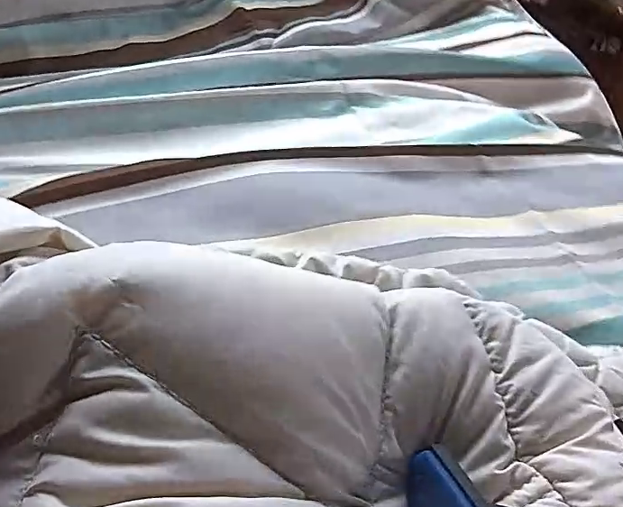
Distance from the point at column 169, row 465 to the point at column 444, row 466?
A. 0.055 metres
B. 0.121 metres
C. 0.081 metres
A

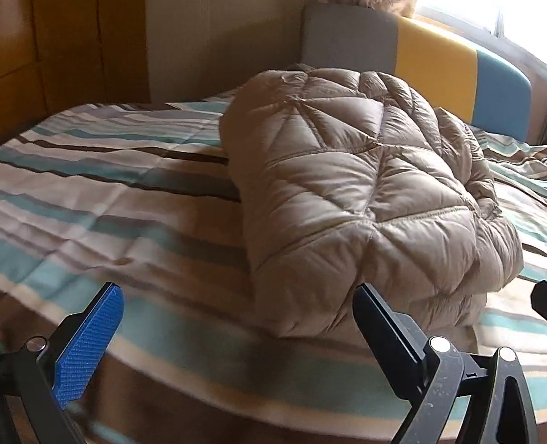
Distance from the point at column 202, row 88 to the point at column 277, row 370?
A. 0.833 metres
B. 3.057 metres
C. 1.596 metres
C

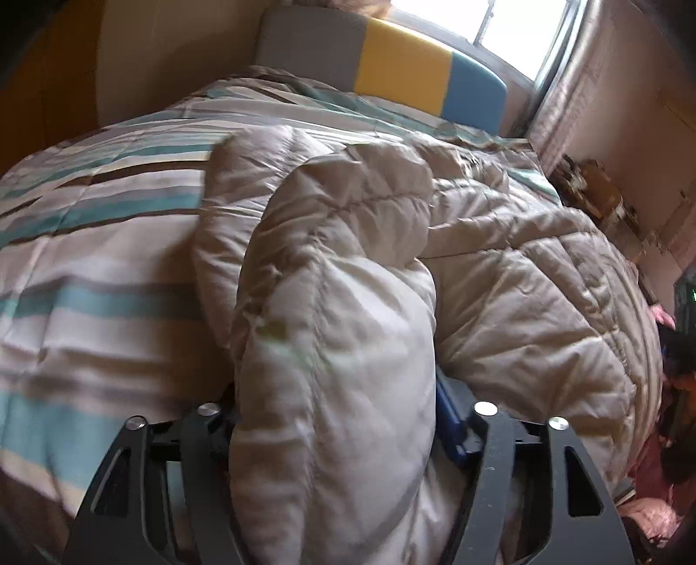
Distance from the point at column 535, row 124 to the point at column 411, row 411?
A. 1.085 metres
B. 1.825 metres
B

